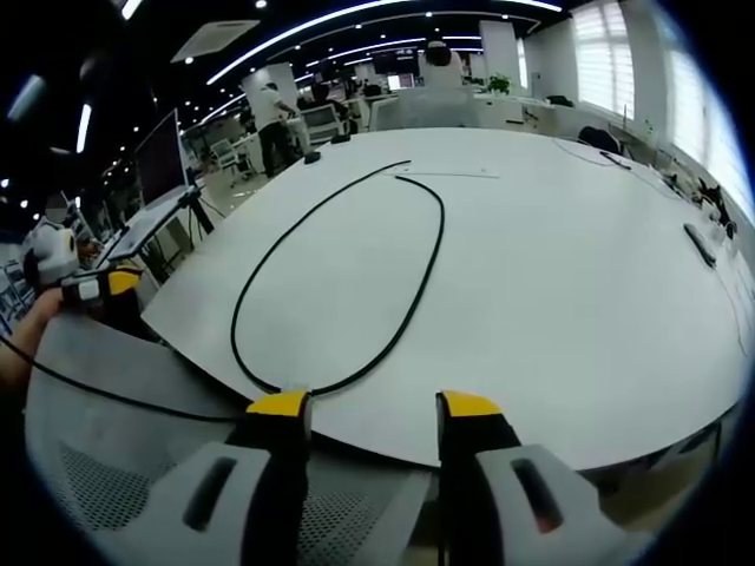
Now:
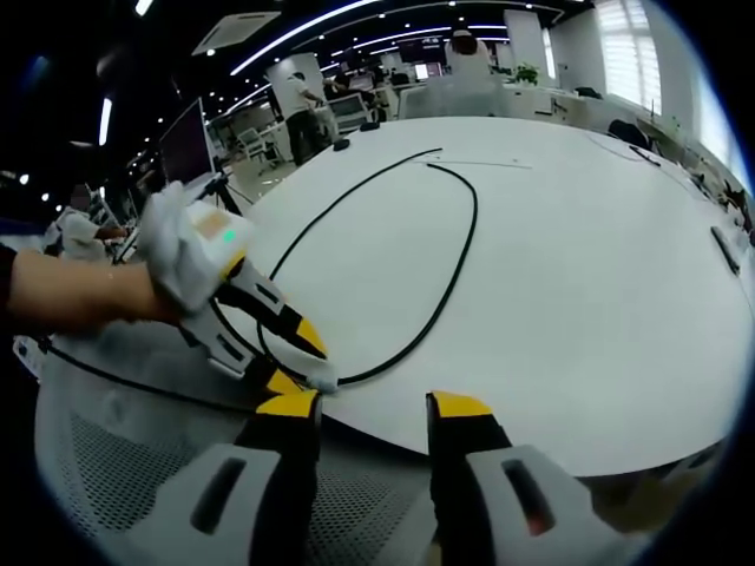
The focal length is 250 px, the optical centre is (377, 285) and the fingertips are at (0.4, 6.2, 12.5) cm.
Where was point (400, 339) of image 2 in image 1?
[371, 348]
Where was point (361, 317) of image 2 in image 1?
[331, 329]
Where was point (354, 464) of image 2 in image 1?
[327, 472]
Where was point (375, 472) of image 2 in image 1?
[348, 479]
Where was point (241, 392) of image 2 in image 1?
[221, 403]
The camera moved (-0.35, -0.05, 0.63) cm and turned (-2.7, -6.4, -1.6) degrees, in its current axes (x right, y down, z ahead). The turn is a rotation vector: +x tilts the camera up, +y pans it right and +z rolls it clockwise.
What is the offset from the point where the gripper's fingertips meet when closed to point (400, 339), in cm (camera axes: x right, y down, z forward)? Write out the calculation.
Match in image 1: (371, 348)
Lens distortion: small
With the camera's turn undone = (371, 348) rotated by (2.7, 6.4, 1.6) degrees = (397, 336)
Parallax in x = 397 - 400 = -3 px, too small to triangulate
Depth ≈ 25.3 cm
Right of the camera = (x - centre x) * depth / focal length = (400 - 377) * 25.3 / 250 = 2.3 cm
Down from the camera = (y - centre y) * depth / focal length = (339 - 285) * 25.3 / 250 = 5.5 cm
Offset = (right, down, depth) - fingertips = (2.3, 5.5, 25.3) - (0.4, 6.2, 12.5) = (1.9, -0.7, 12.8) cm
Would the fingertips close on that exact spot? no
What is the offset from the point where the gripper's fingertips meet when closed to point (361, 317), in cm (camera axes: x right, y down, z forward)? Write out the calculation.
Match in image 1: (331, 329)
Lens distortion: small
With the camera's turn undone = (331, 329) rotated by (2.7, 6.4, 1.6) degrees = (359, 316)
Parallax in x = 359 - 361 = -2 px, too small to triangulate
Depth ≈ 28.5 cm
Right of the camera = (x - centre x) * depth / focal length = (361 - 377) * 28.5 / 250 = -1.8 cm
Down from the camera = (y - centre y) * depth / focal length = (317 - 285) * 28.5 / 250 = 3.6 cm
Offset = (right, down, depth) - fingertips = (-1.8, 3.6, 28.5) - (0.4, 6.2, 12.5) = (-2.2, -2.6, 16.0) cm
Would the fingertips close on that exact spot? no
